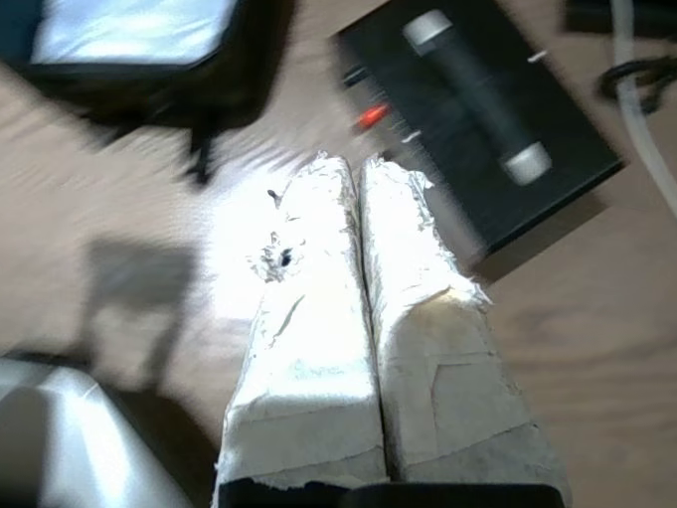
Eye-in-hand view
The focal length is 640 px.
Measured from the camera, the surface at column 421, row 247 is 9.6 centimetres away.
The surface at column 580, row 176 and the surface at column 26, row 246 differ in depth, and the closer of them is the surface at column 580, row 176.
The distance from the camera to the surface at column 675, row 420 is 75.1 centimetres.
